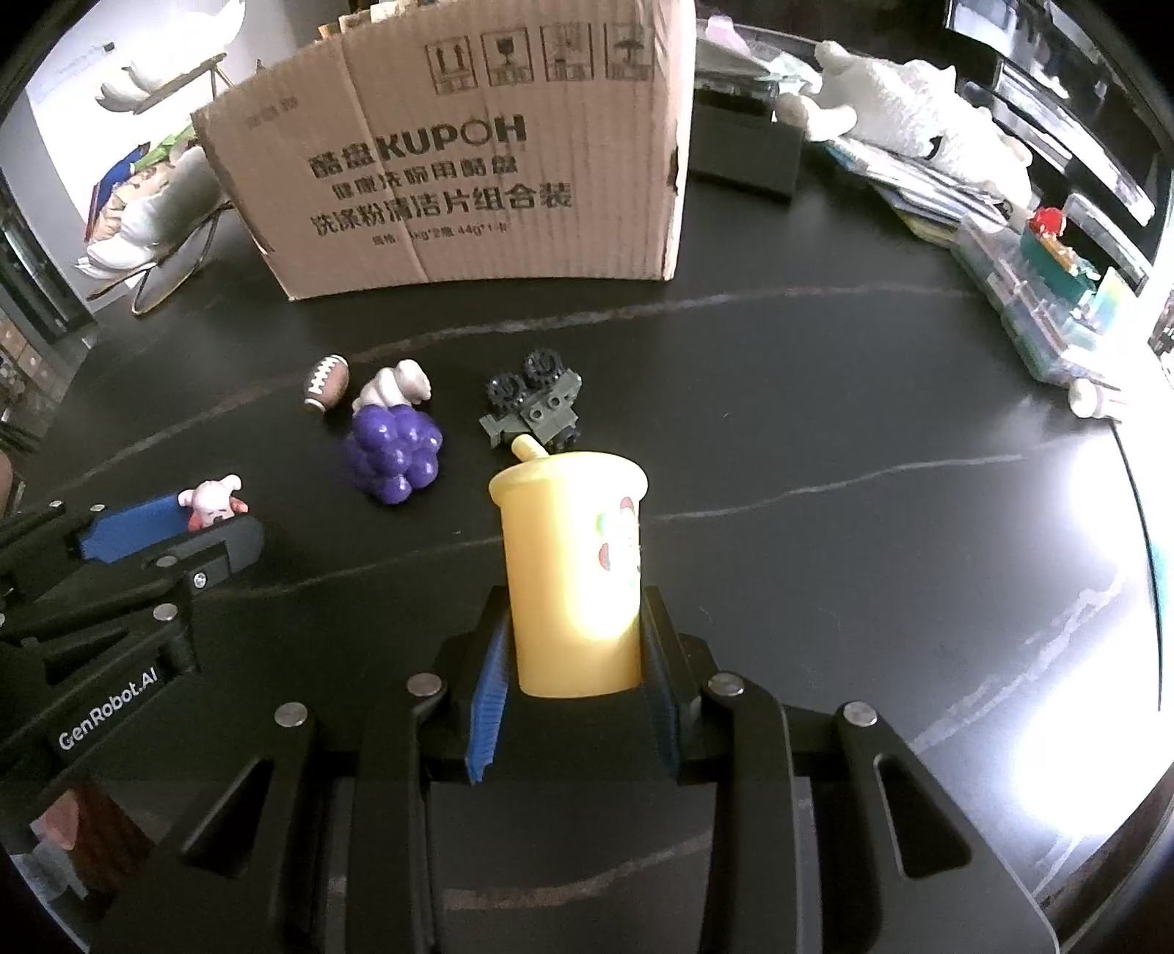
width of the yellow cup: 31 millimetres
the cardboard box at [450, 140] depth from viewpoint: 143 millimetres
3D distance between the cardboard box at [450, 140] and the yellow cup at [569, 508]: 161 millimetres
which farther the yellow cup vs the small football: The small football
